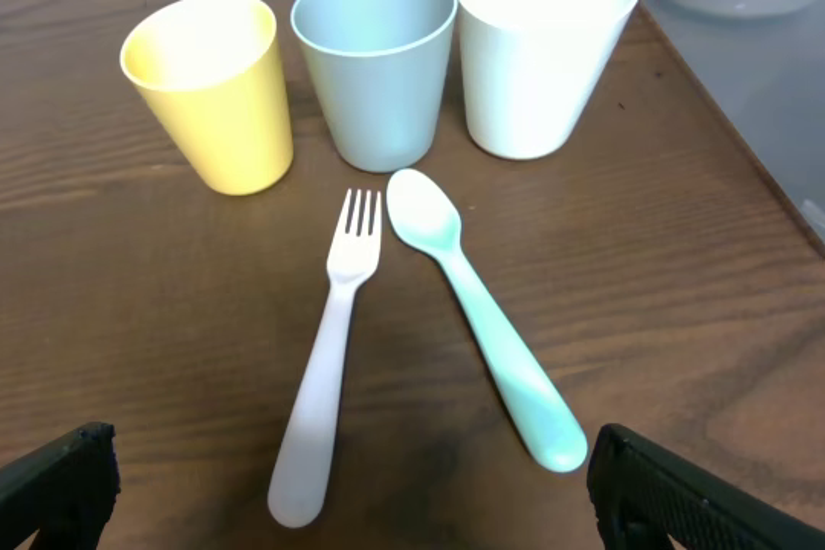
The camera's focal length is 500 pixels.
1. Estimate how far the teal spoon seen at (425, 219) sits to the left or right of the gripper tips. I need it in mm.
My estimate is 40 millimeters to the right.
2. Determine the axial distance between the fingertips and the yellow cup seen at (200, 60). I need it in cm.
22.1 centimeters along the approach axis.
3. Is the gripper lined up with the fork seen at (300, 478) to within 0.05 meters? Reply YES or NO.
NO
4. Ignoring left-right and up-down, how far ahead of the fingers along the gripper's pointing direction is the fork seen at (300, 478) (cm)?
Something like 6.9 centimeters.
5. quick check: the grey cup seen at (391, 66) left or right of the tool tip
Confirmed: right.
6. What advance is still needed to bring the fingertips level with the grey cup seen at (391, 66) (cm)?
Approx. 16.4 centimeters.
